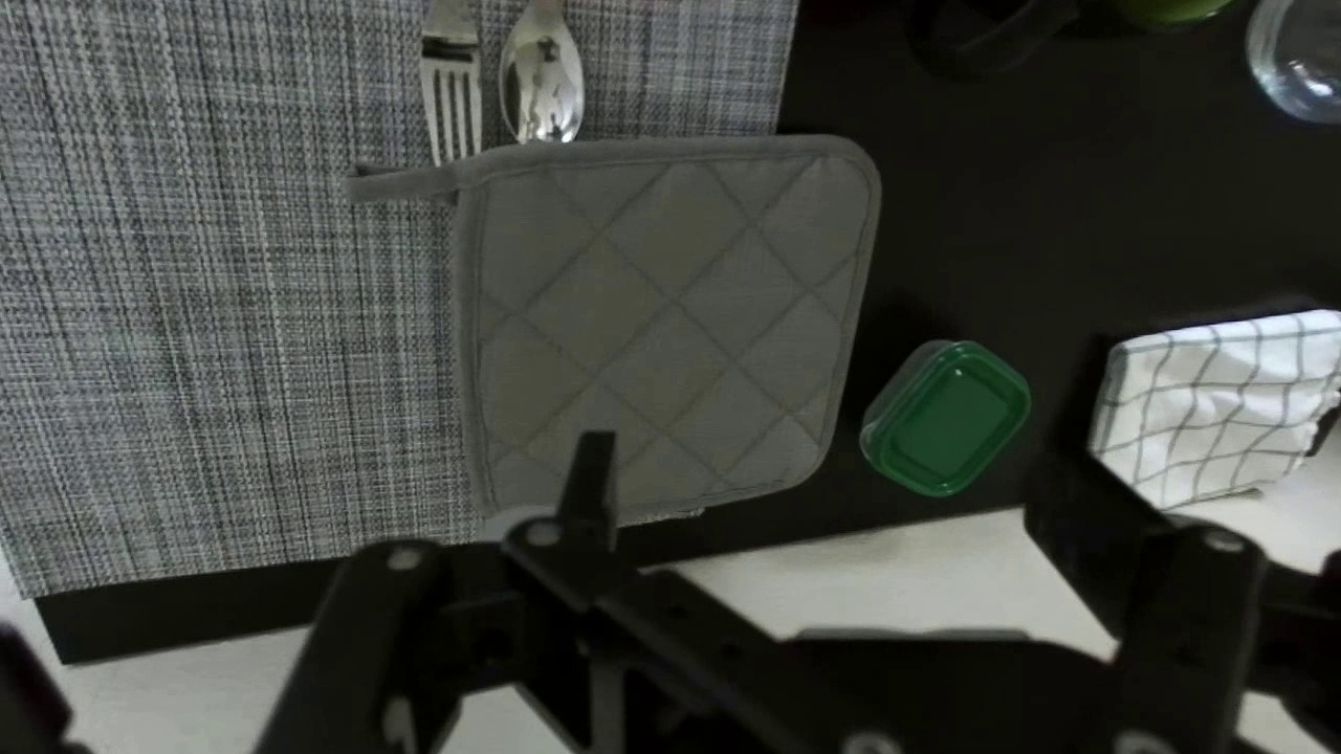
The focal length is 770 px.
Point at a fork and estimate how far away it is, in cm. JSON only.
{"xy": [456, 100], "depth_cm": 29.5}
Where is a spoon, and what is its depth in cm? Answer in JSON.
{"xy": [544, 84], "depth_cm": 29.5}
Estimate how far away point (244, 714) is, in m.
0.370
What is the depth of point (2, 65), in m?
0.251
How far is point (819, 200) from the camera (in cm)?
36.4
